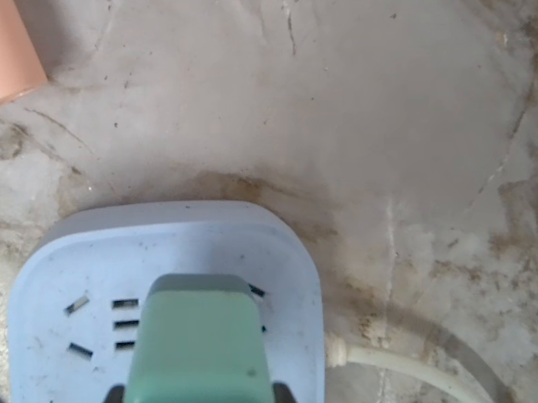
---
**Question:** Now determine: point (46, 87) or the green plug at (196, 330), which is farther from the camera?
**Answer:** Point (46, 87) is further.

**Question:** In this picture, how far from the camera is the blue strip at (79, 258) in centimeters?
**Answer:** The depth is 12.8 cm.

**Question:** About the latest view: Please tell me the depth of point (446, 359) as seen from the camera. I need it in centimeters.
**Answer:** Maybe 20.2 cm.

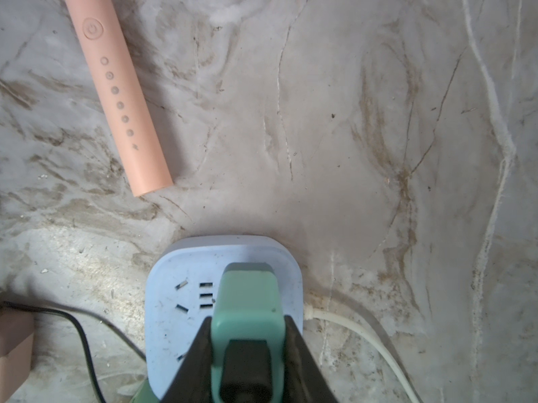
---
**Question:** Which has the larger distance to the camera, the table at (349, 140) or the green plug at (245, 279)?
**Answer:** the table

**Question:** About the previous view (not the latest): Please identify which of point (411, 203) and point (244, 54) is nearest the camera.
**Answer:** point (244, 54)

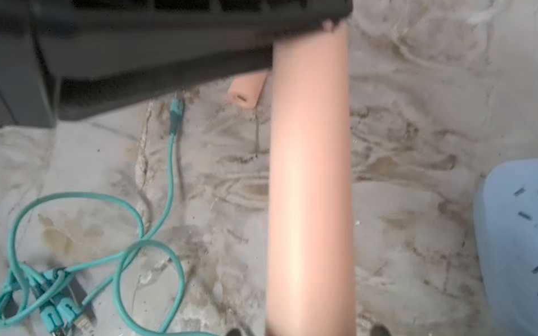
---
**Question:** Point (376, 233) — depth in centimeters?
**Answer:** Point (376, 233) sits about 25.3 cm away.

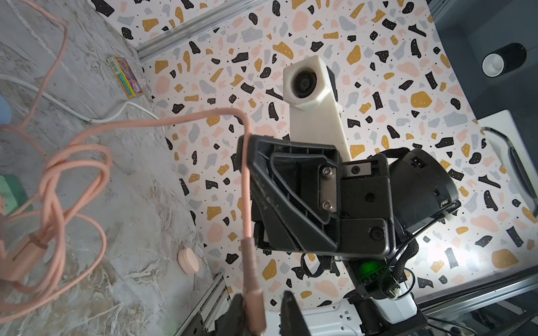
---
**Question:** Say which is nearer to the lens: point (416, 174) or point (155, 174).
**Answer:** Point (416, 174) is closer.

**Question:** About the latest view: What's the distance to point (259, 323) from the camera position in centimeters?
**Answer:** Estimated at 7.9 cm.

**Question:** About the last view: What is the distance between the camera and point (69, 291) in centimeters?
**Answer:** It's about 24.9 cm away.

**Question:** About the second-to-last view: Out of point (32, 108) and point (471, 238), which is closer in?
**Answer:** point (32, 108)

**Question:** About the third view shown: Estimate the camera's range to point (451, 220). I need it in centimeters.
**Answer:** The camera is 24.4 cm from point (451, 220).

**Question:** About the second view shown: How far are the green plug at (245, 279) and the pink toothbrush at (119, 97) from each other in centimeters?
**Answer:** I'd say 11.5 cm.

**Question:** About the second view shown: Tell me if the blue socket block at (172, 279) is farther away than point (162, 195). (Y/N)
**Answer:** N

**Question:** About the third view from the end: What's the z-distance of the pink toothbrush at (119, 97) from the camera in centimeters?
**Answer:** About 12.0 cm.

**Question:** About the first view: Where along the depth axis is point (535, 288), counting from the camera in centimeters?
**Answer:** Close to 20.4 cm.

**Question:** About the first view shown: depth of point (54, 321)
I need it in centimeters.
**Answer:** I'd estimate 13.2 cm.

